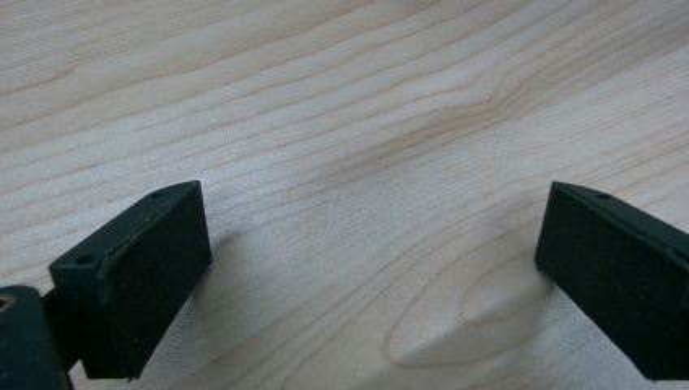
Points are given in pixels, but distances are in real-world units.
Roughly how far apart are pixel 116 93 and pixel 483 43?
0.13 m

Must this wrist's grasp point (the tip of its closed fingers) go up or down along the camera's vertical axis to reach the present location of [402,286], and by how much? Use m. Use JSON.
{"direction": "down", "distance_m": 0.022}

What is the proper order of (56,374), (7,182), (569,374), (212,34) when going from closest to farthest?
1. (56,374)
2. (569,374)
3. (7,182)
4. (212,34)

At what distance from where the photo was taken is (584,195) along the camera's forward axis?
7.3cm

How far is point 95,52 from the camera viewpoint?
127 mm

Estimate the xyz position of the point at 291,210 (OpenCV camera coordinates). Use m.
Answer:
(-0.015, 0.004, 0.102)

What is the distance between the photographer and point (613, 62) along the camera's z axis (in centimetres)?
12.7

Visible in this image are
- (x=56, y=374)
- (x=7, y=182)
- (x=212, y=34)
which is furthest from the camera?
(x=212, y=34)

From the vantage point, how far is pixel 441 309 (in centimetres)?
9.1

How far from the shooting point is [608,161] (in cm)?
11.0

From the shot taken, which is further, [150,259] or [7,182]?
[7,182]

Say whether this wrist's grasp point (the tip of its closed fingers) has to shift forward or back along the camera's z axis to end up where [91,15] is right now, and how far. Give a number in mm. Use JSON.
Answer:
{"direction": "forward", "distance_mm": 23}

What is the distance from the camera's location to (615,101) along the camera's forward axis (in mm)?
120

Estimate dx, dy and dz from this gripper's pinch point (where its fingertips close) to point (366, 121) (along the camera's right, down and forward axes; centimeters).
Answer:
(-0.3, -2.6, 0.4)

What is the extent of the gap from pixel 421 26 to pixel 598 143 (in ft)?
0.24

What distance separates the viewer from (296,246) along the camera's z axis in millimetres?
98

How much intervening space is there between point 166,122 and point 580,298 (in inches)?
4.89

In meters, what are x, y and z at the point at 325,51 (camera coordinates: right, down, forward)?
(-0.007, -0.052, 0.128)

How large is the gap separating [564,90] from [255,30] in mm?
113

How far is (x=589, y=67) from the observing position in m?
0.13

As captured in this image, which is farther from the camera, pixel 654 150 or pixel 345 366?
pixel 654 150

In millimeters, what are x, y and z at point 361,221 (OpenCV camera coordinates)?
(5, 8, 101)

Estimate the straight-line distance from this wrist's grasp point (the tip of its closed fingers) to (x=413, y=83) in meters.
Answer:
0.04

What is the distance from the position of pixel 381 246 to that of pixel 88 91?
0.11 metres

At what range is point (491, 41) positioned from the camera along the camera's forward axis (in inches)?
5.15

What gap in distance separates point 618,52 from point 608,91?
0.068 ft
